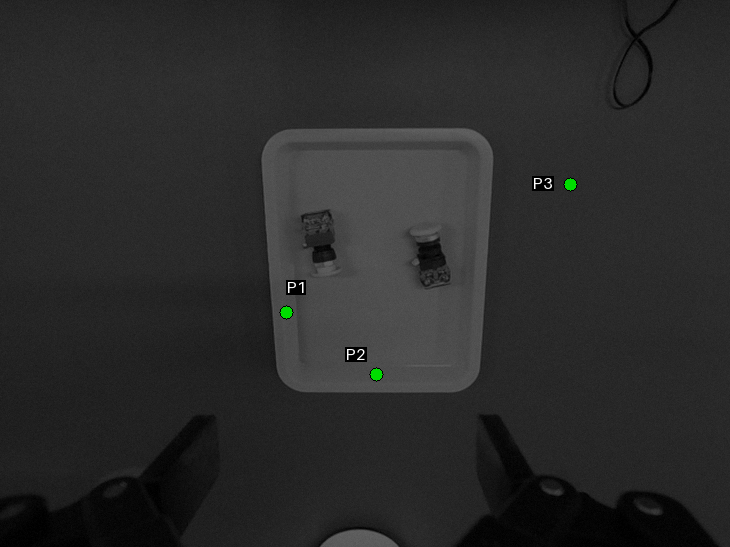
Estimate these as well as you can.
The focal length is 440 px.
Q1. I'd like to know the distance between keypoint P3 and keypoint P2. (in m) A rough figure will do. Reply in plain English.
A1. Just about 0.34 metres.

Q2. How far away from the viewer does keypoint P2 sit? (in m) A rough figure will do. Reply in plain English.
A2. It's about 0.60 metres away.

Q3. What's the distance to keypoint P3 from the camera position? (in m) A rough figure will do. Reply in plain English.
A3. That's 0.53 metres.

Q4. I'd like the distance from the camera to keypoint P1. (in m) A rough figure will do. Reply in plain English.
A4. The camera is 0.57 metres from keypoint P1.

